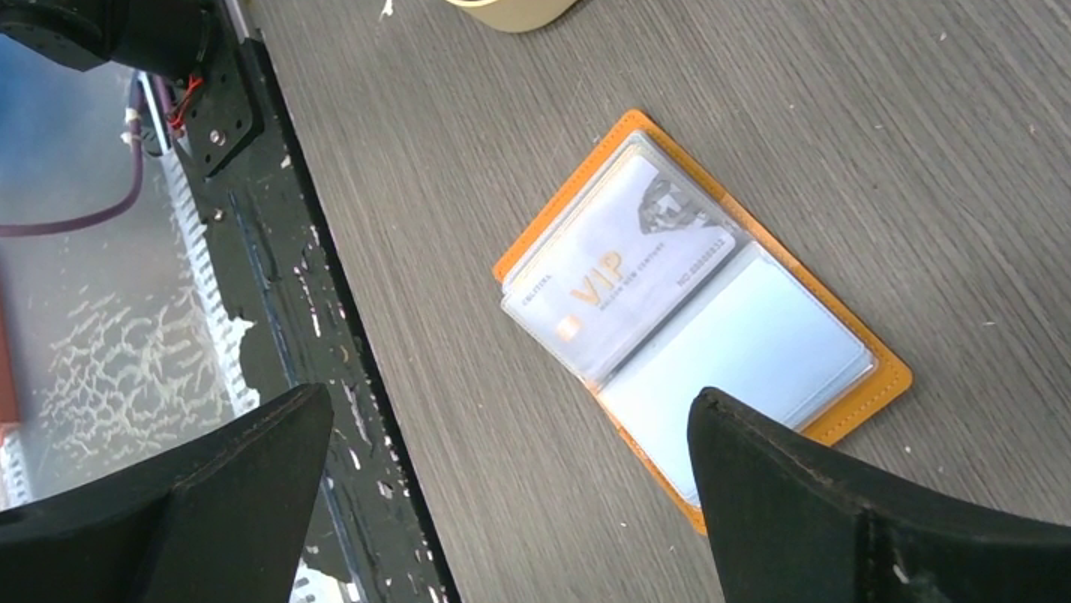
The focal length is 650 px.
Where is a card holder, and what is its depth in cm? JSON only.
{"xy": [659, 291], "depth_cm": 26.7}
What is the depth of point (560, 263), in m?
0.278
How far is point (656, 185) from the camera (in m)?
0.260
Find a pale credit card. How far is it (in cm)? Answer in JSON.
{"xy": [645, 239], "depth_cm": 26.5}
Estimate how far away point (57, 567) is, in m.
0.062
